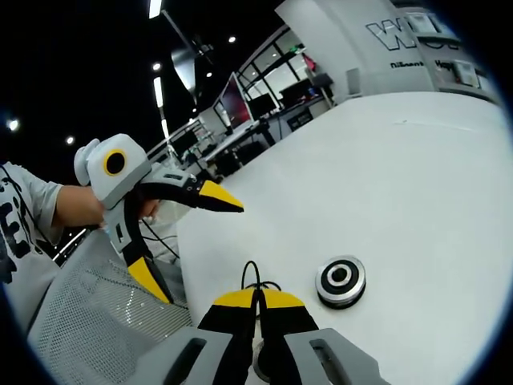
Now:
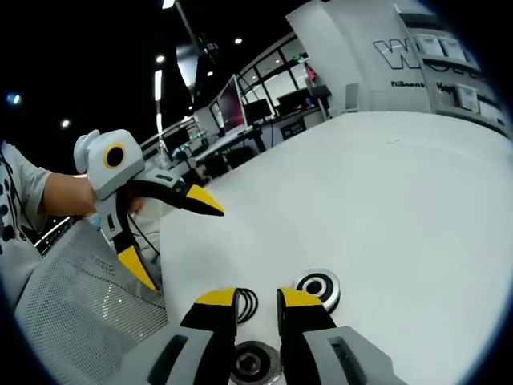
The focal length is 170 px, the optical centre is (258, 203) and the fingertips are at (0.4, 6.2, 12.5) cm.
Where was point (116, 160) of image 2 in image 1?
[118, 167]
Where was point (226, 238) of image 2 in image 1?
[246, 234]
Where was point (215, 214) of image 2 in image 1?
[233, 211]
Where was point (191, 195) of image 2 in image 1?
[204, 192]
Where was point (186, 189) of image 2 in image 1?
[198, 187]
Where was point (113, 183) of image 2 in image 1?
[118, 190]
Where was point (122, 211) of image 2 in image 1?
[131, 218]
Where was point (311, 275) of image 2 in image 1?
[336, 262]
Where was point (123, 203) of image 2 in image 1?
[131, 210]
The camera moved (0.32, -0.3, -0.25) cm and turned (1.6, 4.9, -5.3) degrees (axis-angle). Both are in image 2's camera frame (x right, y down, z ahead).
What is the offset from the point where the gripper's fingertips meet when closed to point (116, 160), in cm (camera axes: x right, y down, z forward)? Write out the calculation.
Same point in image 1: (118, 167)
Lens distortion: too large to triangulate
Depth ≈ 13.8 cm
Right of the camera ≈ -16.1 cm
Down from the camera ≈ -4.8 cm
From the fingertips = (right, down, depth) - fingertips = (-16.1, -4.8, 13.8) - (0.4, 6.2, 12.5) = (-16.5, -11.0, 1.3) cm
If I closed now, would that point be between the fingertips? no
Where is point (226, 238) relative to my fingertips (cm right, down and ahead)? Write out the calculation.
Same point in image 1: (246, 234)
Lens distortion: small
With the camera's turn undone = (246, 234) rotated by (-1.6, -4.9, 5.3) degrees = (228, 237)
Parallax in x = 228 - 226 = 2 px, too small to triangulate
Depth ≈ 26.5 cm
Right of the camera ≈ -5.1 cm
Down from the camera ≈ 5.6 cm
From the fingertips = (right, down, depth) - fingertips = (-5.1, 5.6, 26.5) - (0.4, 6.2, 12.5) = (-5.5, -0.6, 14.0) cm
If I closed now, would that point be between the fingertips? no
